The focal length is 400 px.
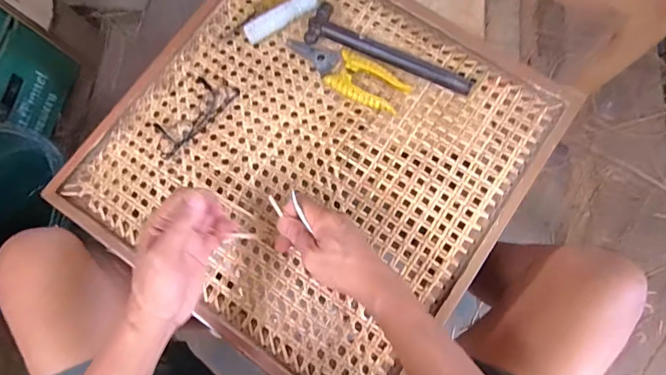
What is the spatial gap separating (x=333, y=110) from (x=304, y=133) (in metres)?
0.047

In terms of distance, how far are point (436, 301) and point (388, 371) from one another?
91 mm

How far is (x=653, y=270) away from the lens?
855 millimetres

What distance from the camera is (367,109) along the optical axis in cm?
49.5

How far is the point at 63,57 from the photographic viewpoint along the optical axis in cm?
102.5

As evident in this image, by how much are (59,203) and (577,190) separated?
3.251 ft

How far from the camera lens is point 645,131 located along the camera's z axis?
0.949 metres

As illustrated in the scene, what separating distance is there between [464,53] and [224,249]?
1.273 ft

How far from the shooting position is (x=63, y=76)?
3.416 ft

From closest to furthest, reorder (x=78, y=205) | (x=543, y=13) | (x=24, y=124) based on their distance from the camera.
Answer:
(x=78, y=205), (x=24, y=124), (x=543, y=13)

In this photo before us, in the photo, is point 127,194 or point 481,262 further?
point 127,194

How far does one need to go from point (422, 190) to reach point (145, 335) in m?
0.319

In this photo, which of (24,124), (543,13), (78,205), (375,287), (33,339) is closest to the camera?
(375,287)

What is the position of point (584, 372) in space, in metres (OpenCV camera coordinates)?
(0.254, 0.187, 0.392)

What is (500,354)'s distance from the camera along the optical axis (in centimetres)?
42.4

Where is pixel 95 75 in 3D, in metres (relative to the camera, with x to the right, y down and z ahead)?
(-0.651, -0.308, 1.106)

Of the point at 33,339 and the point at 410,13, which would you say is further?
the point at 410,13

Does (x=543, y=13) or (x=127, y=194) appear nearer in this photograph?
(x=127, y=194)

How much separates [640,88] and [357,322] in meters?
1.044

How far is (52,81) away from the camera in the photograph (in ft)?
3.352

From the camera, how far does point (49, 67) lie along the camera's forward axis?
100.4 cm

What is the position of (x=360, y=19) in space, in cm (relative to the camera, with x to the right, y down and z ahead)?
(3.7, -22.4, 52.8)

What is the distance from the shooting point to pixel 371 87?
505 millimetres
